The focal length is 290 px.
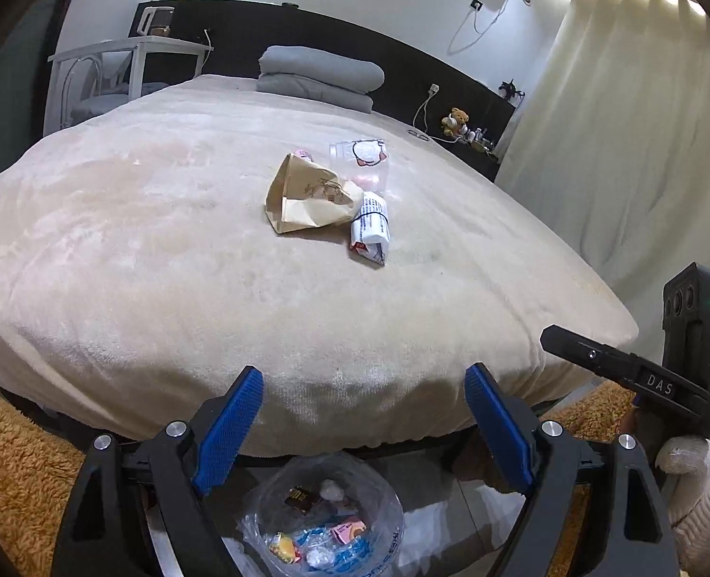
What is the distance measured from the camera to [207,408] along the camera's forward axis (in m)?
0.085

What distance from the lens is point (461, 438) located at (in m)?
0.608

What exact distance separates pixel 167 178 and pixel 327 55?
150.8 cm

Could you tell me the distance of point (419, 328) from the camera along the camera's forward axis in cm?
25.1

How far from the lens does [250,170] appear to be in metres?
0.342

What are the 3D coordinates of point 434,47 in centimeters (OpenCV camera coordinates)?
(56.9, -180.1, 157.5)

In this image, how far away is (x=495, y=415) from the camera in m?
0.084

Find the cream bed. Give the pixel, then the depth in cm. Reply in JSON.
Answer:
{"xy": [173, 261], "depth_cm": 19.8}

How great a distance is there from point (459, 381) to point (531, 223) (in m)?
0.760

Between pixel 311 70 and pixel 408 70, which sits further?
pixel 408 70

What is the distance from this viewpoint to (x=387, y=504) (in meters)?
0.404

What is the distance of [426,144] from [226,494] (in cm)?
156.7

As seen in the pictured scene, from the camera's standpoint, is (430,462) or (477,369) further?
(430,462)

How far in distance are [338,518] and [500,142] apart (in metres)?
2.707

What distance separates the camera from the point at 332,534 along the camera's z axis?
41.4 cm

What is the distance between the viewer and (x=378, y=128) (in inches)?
31.27

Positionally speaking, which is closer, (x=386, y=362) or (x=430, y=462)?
(x=386, y=362)

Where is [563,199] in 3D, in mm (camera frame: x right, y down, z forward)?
(1218, -533, 1357)
